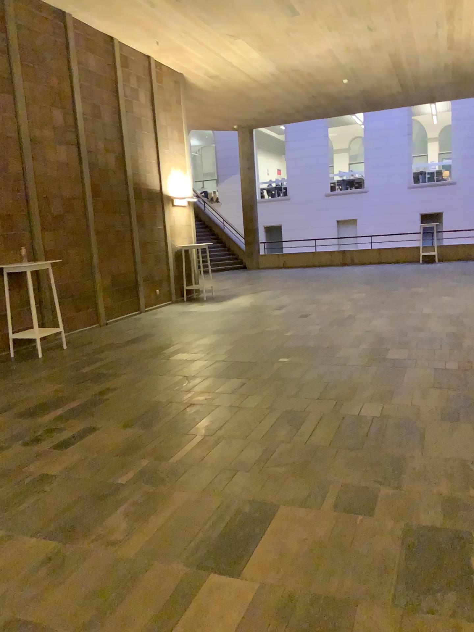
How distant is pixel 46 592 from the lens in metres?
2.14

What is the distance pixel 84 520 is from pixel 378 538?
1.44 m

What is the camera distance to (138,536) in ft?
8.20

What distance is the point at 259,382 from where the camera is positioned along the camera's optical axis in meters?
4.79

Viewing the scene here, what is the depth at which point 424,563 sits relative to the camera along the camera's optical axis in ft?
7.15

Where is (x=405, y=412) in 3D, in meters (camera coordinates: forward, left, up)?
(3.83, -1.23, -0.75)

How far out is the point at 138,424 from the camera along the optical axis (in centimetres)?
396

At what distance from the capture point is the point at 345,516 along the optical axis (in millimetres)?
2553

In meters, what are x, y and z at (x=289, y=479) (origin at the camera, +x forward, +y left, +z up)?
(2.96, -0.30, -0.96)

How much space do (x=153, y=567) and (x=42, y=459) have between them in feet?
4.93

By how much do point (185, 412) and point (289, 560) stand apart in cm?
203

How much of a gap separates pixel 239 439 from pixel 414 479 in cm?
118

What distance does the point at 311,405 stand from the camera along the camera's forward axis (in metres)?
4.14

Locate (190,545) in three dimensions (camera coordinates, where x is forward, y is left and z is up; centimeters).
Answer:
(240, 21, -108)

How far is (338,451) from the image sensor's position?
10.7 ft

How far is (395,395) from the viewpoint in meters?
4.21
